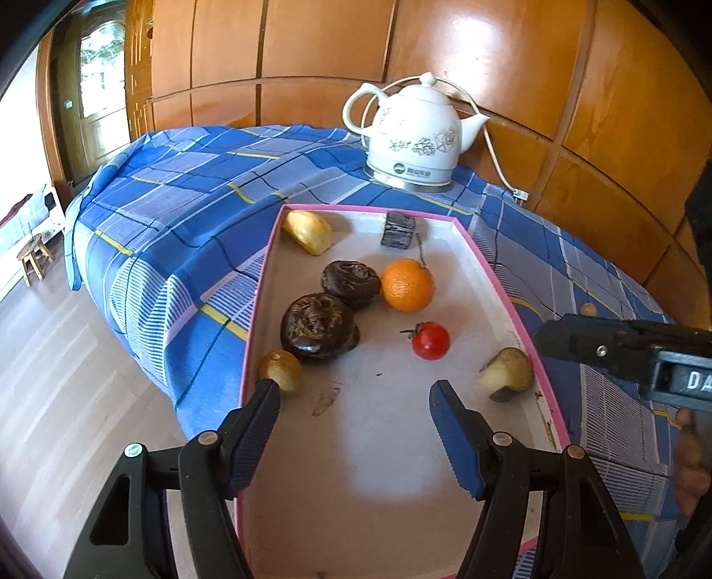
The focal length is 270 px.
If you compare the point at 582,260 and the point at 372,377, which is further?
the point at 582,260

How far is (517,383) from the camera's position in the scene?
0.152 m

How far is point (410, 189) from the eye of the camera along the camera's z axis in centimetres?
39.3

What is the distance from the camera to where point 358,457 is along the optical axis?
13.8cm

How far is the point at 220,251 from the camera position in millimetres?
217

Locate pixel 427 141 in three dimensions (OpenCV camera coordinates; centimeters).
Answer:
(10.6, -24.5, 33.0)

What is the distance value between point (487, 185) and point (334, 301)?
50.1 cm

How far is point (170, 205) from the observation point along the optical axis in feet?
1.015

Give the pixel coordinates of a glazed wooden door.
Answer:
[95,89]

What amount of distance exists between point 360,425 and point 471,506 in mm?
87

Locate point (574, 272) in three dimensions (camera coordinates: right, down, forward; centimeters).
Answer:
(34.7, -6.0, 32.4)

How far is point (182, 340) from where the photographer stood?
0.179 m

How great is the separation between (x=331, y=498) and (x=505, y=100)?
2.116ft

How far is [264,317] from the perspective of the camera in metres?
0.183

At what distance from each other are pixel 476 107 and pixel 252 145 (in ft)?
1.556

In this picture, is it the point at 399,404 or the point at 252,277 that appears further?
the point at 252,277

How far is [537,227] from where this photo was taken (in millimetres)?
397

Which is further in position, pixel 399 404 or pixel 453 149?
pixel 453 149
